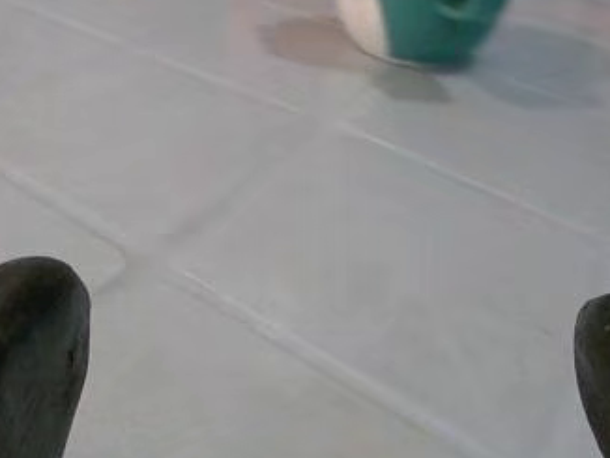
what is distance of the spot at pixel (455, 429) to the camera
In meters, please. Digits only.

0.16

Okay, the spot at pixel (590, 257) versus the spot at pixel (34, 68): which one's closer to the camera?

spot at pixel (590, 257)

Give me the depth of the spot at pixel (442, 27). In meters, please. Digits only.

0.32

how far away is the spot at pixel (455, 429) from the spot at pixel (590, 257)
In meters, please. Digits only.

0.09

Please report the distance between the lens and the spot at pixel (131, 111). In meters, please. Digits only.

0.28

